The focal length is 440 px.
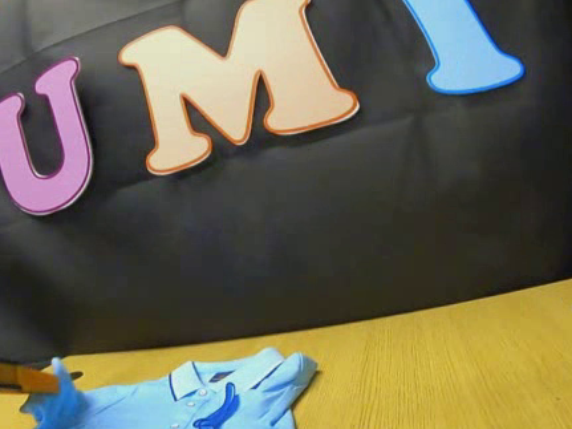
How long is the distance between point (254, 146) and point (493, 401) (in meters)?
0.524

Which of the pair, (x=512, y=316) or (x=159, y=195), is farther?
(x=159, y=195)

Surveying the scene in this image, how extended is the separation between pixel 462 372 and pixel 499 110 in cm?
46.4

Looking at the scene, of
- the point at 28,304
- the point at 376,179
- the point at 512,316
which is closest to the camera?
the point at 512,316

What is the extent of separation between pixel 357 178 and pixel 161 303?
409 mm

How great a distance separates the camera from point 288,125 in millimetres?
661

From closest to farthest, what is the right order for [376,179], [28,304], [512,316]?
[512,316]
[376,179]
[28,304]

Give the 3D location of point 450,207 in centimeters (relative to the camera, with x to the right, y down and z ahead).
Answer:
(25.3, -1.8, 62.1)

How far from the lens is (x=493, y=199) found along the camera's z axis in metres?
0.609

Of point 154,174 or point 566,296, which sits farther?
point 154,174

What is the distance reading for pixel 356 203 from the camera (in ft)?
2.112

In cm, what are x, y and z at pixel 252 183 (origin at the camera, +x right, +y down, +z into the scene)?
(-5.1, -5.5, 66.8)

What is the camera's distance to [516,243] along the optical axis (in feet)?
1.985

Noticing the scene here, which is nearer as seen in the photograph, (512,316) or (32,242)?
(512,316)

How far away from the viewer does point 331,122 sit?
0.650 m

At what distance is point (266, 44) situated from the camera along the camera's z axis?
0.667m

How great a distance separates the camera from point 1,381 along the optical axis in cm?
31.9

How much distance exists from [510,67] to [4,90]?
3.164ft

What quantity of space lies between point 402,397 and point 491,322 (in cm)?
21.6

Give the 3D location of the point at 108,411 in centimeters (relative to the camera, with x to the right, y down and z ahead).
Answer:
(-22.3, 27.6, 44.6)

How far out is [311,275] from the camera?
2.167 ft

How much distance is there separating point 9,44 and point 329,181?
30.49 inches

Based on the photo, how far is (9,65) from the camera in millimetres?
727
